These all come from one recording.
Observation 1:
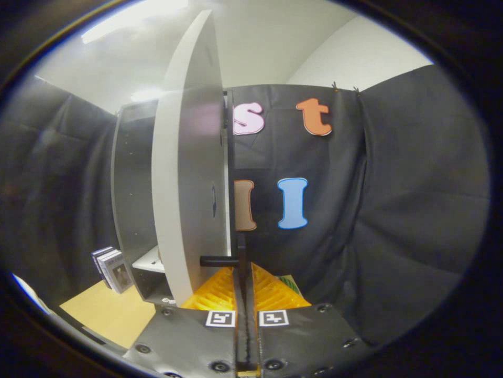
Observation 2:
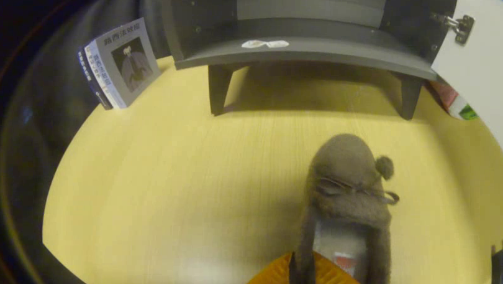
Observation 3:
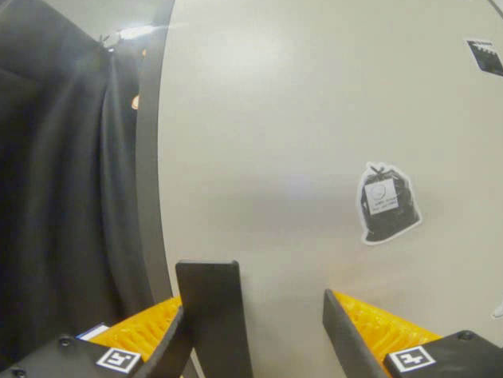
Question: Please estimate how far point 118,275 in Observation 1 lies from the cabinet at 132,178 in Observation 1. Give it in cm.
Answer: About 57.9cm, straight-line.

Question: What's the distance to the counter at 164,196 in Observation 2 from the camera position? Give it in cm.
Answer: Roughly 24.3cm.

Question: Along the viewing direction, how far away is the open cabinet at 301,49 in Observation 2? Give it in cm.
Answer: 20.6cm, roughly.

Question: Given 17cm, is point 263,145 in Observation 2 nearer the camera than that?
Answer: No.

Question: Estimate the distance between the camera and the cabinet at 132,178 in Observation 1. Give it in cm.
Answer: I'd say 51.8cm.

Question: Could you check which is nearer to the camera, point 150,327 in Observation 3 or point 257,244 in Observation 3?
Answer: Point 150,327 in Observation 3 is the nearer one.

